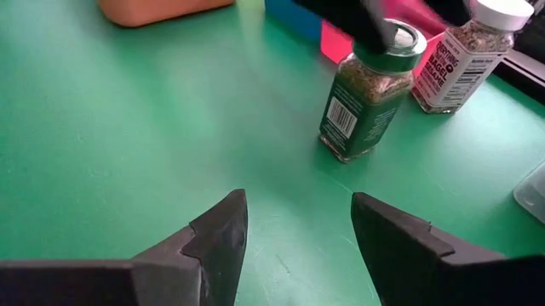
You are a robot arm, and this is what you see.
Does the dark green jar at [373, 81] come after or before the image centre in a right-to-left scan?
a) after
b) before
b
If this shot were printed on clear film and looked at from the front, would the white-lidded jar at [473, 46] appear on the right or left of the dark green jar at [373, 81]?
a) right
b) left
a
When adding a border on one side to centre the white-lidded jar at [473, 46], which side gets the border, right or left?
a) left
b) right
b
